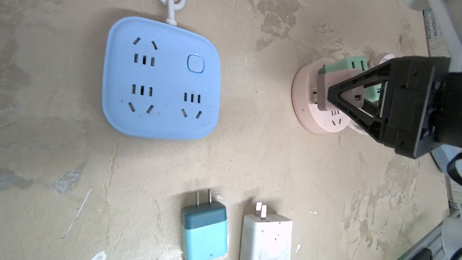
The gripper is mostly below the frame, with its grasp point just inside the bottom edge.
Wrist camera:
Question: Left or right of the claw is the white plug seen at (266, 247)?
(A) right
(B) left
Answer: (A) right

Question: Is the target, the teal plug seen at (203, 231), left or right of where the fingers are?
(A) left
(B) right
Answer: (A) left

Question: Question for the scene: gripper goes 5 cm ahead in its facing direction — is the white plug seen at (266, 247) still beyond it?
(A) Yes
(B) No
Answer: (A) Yes

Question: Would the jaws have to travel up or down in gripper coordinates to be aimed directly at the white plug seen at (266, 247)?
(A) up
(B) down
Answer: (B) down

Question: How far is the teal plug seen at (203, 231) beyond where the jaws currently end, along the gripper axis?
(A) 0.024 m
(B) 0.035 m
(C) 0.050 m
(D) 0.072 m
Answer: (D) 0.072 m

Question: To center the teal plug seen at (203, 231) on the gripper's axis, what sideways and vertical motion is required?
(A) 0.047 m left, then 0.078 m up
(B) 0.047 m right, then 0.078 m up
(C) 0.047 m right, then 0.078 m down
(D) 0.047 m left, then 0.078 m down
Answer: (D) 0.047 m left, then 0.078 m down

